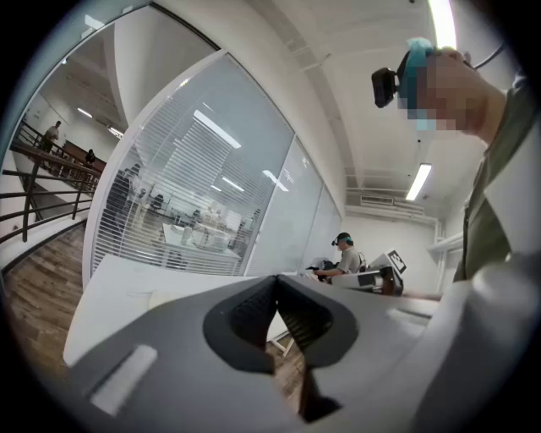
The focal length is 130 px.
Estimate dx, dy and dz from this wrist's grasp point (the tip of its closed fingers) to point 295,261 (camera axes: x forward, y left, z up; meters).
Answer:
(1.684, -0.318, -0.613)

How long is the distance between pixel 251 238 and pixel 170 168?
0.83 m

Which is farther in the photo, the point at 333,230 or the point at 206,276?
the point at 333,230

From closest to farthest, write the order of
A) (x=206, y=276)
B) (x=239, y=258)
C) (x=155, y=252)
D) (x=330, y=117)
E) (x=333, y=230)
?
(x=155, y=252) → (x=206, y=276) → (x=239, y=258) → (x=330, y=117) → (x=333, y=230)

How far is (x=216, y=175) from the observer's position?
83.8 cm

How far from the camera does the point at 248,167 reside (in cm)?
101.4

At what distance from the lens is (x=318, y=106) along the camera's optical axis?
5.728 feet

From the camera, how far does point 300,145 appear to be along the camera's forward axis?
1.53 m

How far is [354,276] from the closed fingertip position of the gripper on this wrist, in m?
0.17

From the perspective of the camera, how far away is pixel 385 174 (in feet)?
8.00

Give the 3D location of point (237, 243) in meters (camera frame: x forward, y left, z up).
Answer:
(1.040, 0.295, -0.226)

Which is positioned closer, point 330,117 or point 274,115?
point 274,115

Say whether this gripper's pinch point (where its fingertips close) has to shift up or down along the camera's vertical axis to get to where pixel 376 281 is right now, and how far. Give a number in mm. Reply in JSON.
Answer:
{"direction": "down", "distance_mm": 65}

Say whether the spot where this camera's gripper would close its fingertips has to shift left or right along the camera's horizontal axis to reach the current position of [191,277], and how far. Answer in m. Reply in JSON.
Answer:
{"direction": "left", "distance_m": 0.512}

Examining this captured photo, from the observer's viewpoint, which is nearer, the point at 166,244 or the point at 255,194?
the point at 166,244

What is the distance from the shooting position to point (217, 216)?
88.4 cm

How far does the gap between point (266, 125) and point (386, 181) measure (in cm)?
331.7

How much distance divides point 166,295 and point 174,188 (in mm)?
584

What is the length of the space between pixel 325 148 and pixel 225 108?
6.203ft

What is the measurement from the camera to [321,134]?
1.90 meters

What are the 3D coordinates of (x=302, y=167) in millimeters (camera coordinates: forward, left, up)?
(1619, -388, 658)

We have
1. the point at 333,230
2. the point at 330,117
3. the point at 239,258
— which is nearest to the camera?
the point at 239,258

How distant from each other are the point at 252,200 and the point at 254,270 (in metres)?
0.68

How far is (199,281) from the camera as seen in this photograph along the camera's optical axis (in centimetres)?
67.4

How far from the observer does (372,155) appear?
7.182ft

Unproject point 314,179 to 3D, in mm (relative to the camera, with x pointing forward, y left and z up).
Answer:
(1930, -662, 581)

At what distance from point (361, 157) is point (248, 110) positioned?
2.65 metres
